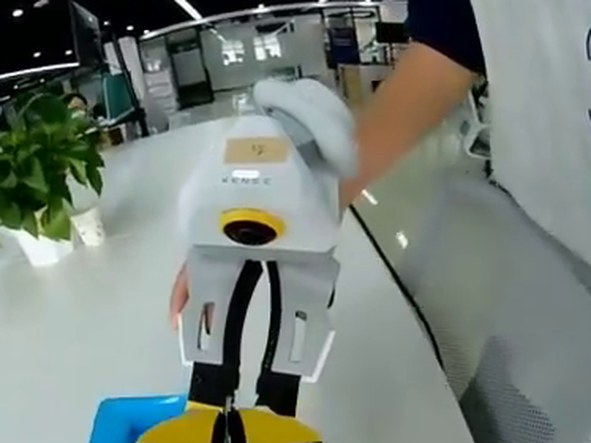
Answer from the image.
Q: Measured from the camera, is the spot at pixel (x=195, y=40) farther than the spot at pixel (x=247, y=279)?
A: Yes
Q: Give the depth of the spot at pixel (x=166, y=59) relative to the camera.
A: 508.3 cm
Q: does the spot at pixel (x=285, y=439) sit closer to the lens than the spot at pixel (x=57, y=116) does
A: Yes
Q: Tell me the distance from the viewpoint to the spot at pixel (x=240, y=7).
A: 486.7 cm
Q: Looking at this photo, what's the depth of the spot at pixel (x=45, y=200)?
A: 47.0 cm
